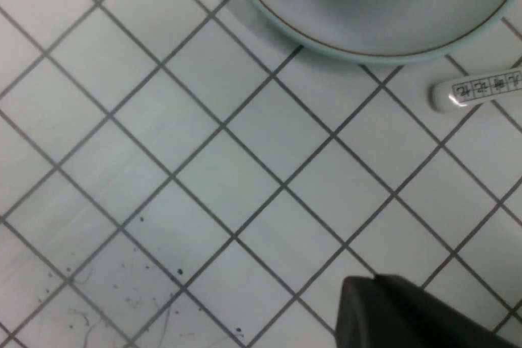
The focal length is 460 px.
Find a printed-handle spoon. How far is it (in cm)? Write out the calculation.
Pixel: (476, 91)
Edges: (474, 75), (480, 103)
Size in the image = sqrt((480 - 474)^2 + (103 - 75)^2) = 29 px
Real size ≈ 1.6 cm
Distance from the camera = focal length * real size / size in the image = 460 * 1.6 / 29 = 25.4 cm
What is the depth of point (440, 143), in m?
0.265
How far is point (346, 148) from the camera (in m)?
0.261
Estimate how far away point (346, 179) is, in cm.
26.1
